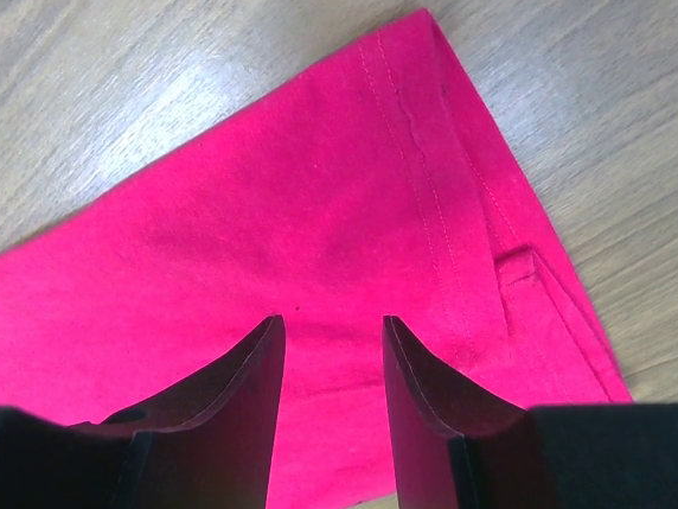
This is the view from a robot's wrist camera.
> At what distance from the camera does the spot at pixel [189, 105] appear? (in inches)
6.6 inches.
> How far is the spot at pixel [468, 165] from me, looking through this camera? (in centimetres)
16.8 centimetres.
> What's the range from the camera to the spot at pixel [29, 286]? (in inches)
8.1 inches.
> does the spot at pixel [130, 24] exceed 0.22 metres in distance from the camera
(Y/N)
N.
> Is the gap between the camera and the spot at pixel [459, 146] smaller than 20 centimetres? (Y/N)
Y.
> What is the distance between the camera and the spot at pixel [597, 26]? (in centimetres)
14.8 centimetres.
